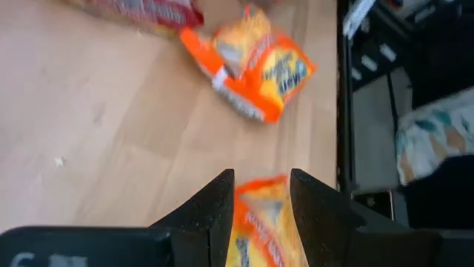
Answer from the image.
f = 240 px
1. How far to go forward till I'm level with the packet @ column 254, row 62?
That'd be 14.0 cm.
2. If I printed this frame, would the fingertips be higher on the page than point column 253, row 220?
Yes.
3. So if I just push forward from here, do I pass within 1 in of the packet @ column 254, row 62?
no
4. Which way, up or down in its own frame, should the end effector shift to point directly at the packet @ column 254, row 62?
Move up.
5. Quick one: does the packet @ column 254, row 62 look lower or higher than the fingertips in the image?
In the image, the packet @ column 254, row 62 appears higher than the fingertips.
